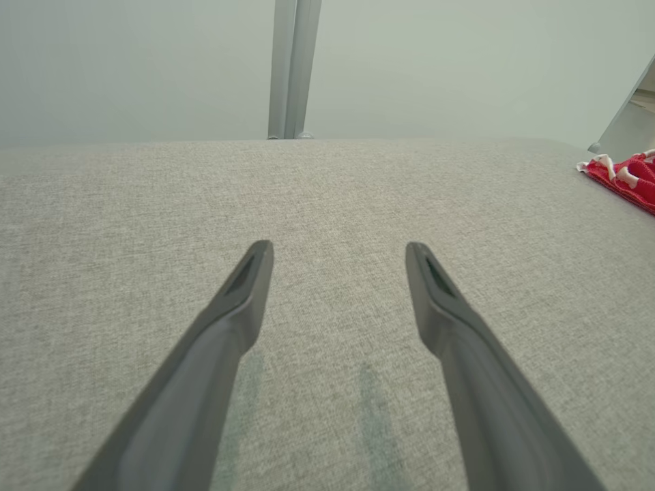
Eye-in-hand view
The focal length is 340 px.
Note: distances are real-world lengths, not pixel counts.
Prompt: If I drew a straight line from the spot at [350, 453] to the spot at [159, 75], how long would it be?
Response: 21.9 inches.

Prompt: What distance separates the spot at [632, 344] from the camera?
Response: 7.0 inches.

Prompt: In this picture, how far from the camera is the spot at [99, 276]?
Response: 5.9 inches.

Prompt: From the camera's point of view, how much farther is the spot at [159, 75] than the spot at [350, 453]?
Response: 14.5 inches.

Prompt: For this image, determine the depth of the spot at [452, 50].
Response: 25.4 inches.

